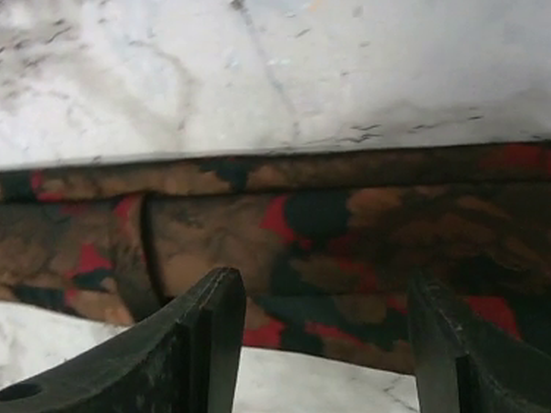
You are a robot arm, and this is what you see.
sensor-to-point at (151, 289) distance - 187 mm
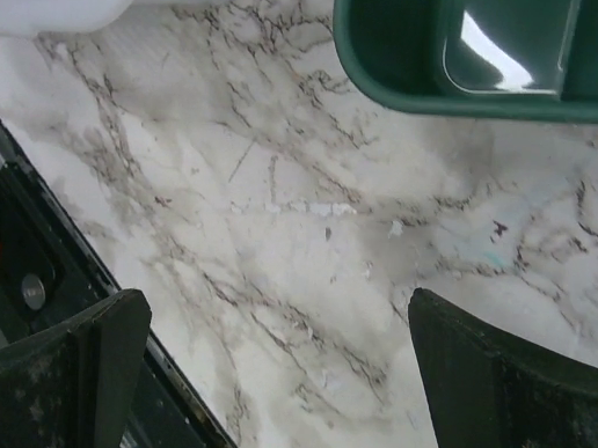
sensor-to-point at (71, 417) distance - 96 mm
